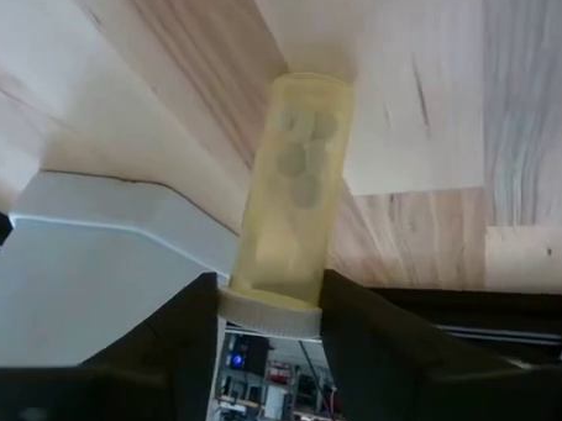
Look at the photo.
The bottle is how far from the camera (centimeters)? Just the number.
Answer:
9.9
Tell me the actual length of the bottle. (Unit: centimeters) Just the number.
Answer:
6.8
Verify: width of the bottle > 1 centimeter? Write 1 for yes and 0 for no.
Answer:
1
